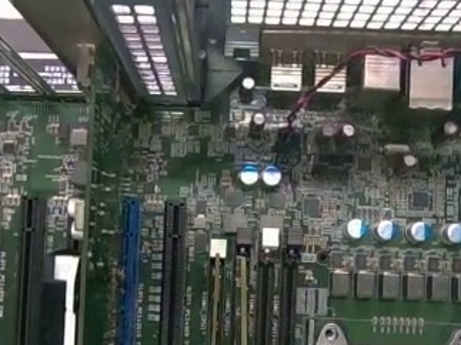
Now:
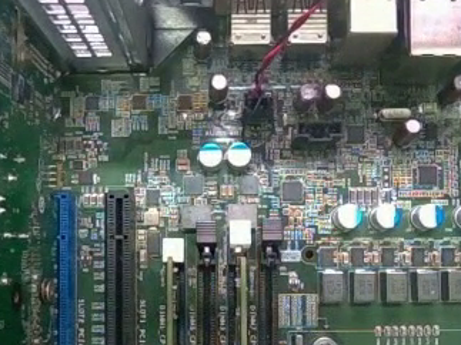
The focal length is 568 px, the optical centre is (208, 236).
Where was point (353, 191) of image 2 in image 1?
[360, 209]
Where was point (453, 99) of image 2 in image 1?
[443, 139]
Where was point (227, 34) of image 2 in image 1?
[267, 81]
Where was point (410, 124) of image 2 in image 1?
[407, 159]
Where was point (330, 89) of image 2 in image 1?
[346, 128]
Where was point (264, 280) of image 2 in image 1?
[286, 275]
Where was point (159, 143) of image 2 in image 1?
[207, 163]
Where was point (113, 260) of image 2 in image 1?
[170, 254]
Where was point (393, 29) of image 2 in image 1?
[396, 87]
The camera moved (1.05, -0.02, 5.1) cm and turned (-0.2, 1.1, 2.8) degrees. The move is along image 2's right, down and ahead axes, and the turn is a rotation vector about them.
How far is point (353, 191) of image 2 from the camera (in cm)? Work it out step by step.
In image 1: (360, 209)
Lens distortion: small
With the camera's turn undone = (360, 209) rotated by (0.2, -1.1, -2.8) degrees = (347, 200)
Shift in y = 200 - 191 = 9 px, too small to triangulate
Depth: about 19.1 cm
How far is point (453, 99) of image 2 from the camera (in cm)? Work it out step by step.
In image 1: (443, 139)
Lens distortion: small
With the camera's turn undone = (443, 139) rotated by (0.2, -1.1, -2.8) degrees = (425, 127)
Shift in x = 425 - 453 = -28 px
Pixels from centre = 425 - 208 = 217 px
Depth = (focal length * move right - pixels from centre * move ahead) / shift = (568 * 1.05 - 217 * 5.1) / (-28) = (596.4 - 1106.7) / (-28) = -510.3 / (-28) = 18.2 cm
